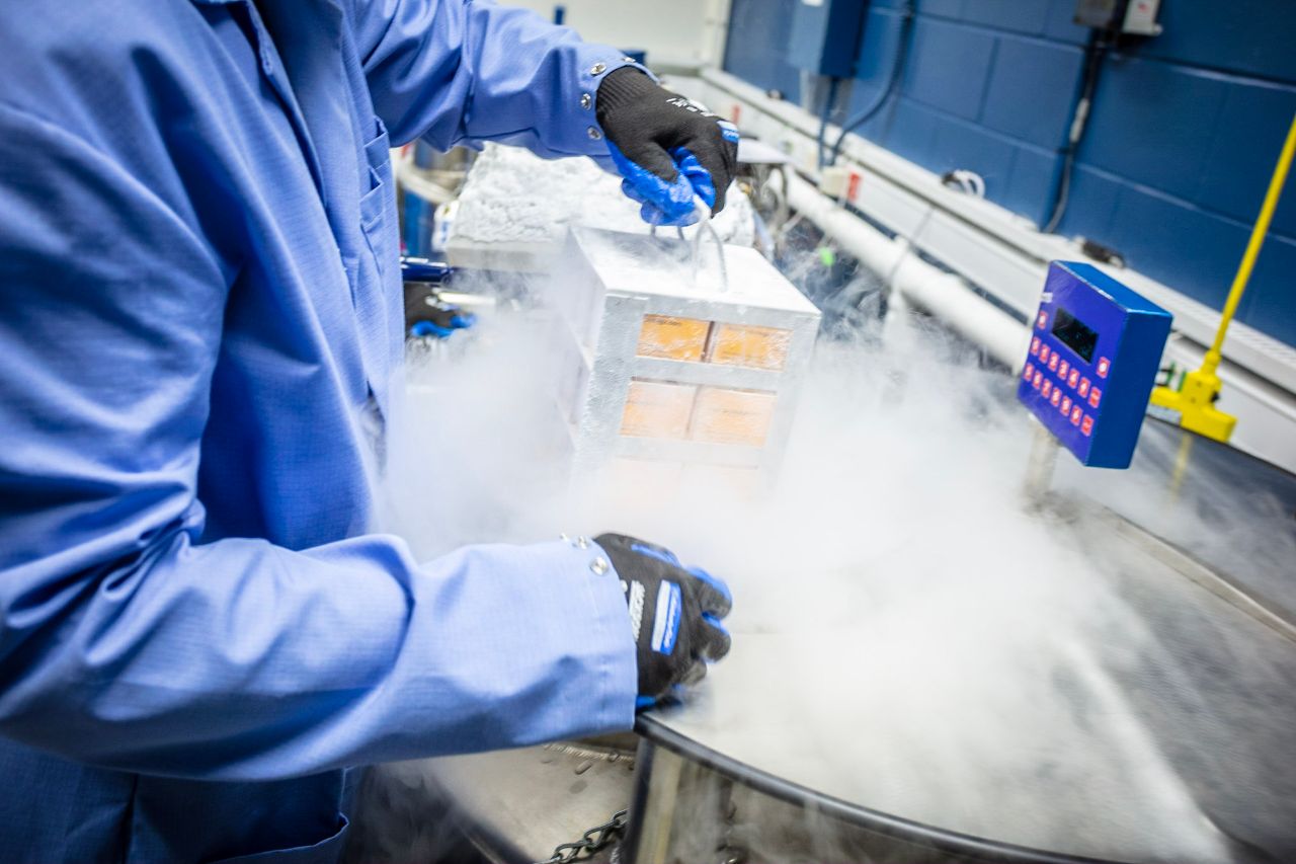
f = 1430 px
Roughly how far is the blue control box at (1092,362) from the metal chain at (588,841) in the actual scene? Use a full sentence.
Answer: The Euclidean distance from the blue control box at (1092,362) to the metal chain at (588,841) measures 0.6 meters.
how far away is the white pipe at (915,278) from the camera in this shot
Use a full sentence.
Answer: In this image, the depth of the white pipe at (915,278) is roughly 2.4 meters.
Of the black work glove at (669,615) and the black cable at (1079,123), which lies nearer to the camera? Use a full sentence.
Answer: Of the two, the black work glove at (669,615) and the black cable at (1079,123), the one nearest the camera is the black work glove.
